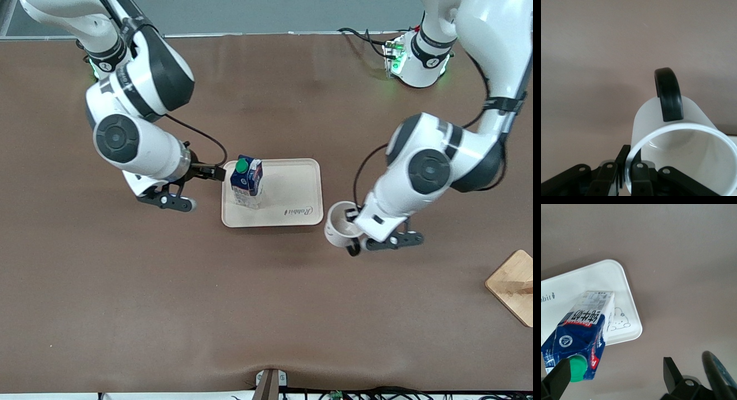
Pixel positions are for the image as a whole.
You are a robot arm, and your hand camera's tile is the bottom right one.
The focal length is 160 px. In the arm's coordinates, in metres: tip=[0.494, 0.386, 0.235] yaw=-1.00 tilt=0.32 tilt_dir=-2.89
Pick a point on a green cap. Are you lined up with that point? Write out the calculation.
Green cap: at (578, 367)
Where the gripper would land: (631, 287)
Offset right in the picture ≈ -0.054 m
Offset up in the picture ≈ -0.033 m
Picture right, in the arm's axes = (cos(yaw), sin(yaw)) = (cos(-1.00), sin(-1.00)) = (0.540, -0.841)
Picture up, in the arm's axes = (-sin(yaw), cos(yaw)) = (0.841, 0.540)
Move = offset right * picture right + offset up * picture up = -0.054 * (0.540, -0.841) + (-0.033) * (0.841, 0.540) = (-0.057, 0.028) m
Target = tip + move = (0.494, 0.386) + (-0.057, 0.028) = (0.437, 0.414) m
Length of the move = sqrt((-0.057)^2 + 0.028^2) = 0.064 m
Lined up (within 0.02 m)? 0.064 >= 0.02, so no
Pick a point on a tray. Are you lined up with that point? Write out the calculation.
Tray: at (578, 289)
Where the gripper would land: (631, 287)
Offset right in the picture ≈ -0.131 m
Offset up in the picture ≈ -0.005 m
Picture right, in the arm's axes = (cos(yaw), sin(yaw)) = (cos(-1.00), sin(-1.00)) = (0.540, -0.841)
Picture up, in the arm's axes = (-sin(yaw), cos(yaw)) = (0.841, 0.540)
Move = offset right * picture right + offset up * picture up = -0.131 * (0.540, -0.841) + (-0.005) * (0.841, 0.540) = (-0.075, 0.107) m
Target = tip + move = (0.494, 0.386) + (-0.075, 0.107) = (0.419, 0.493) m
Length of the move = sqrt((-0.075)^2 + 0.107^2) = 0.131 m
Lined up (within 0.02 m)? 0.131 >= 0.02, so no
